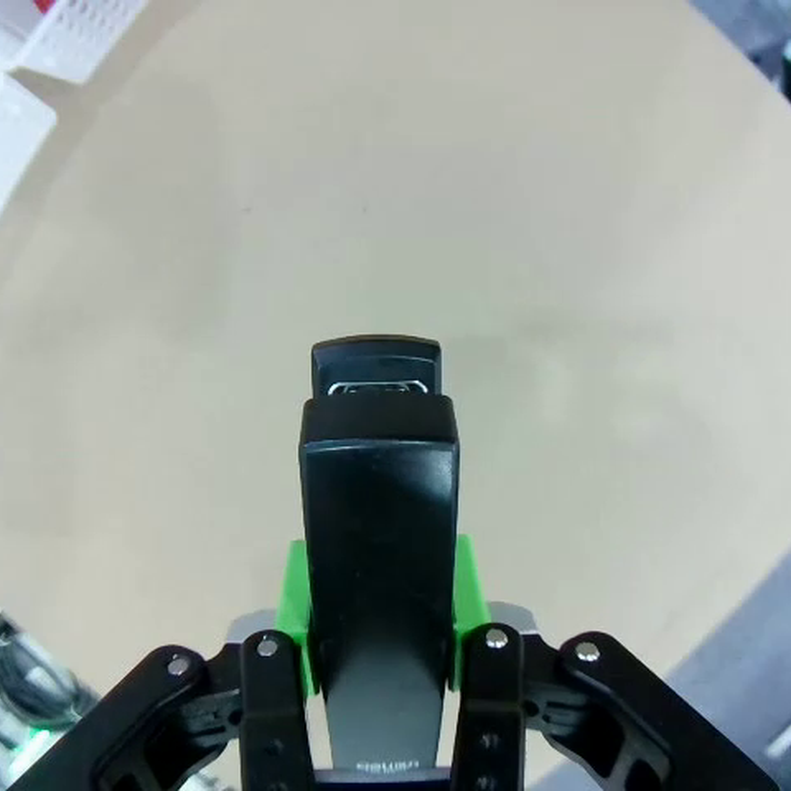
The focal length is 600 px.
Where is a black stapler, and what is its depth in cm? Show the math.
Position in the image: (378, 495)
Endpoints: (304, 552), (454, 553)
Apparent size = sqrt((454 - 304)^2 + (553 - 552)^2) = 150 px
Real size: about 2.8 cm
Distance from the camera = focal length * real size / apparent size = 600 * 2.8 / 150 = 11.2 cm
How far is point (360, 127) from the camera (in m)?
0.28
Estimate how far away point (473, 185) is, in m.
0.28
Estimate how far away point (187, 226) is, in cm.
29.9
